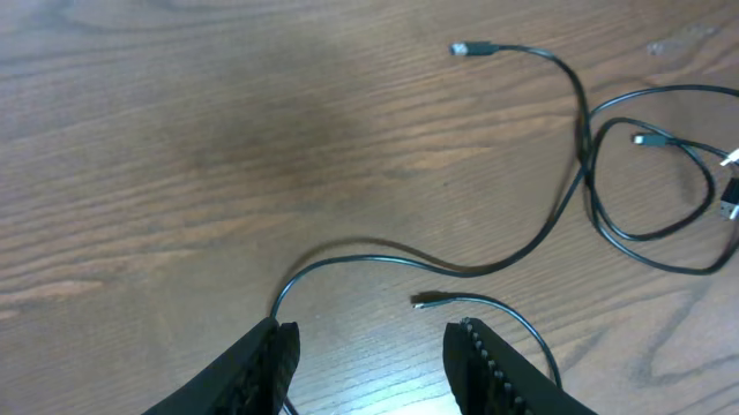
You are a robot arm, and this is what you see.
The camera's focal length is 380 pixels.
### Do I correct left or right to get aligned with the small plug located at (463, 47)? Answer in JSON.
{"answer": "right"}

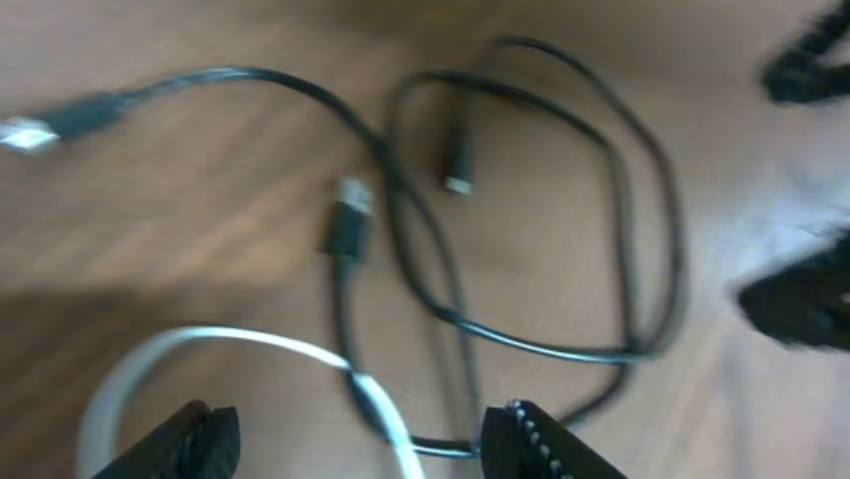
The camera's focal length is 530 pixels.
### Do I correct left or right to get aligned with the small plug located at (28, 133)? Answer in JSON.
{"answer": "left"}

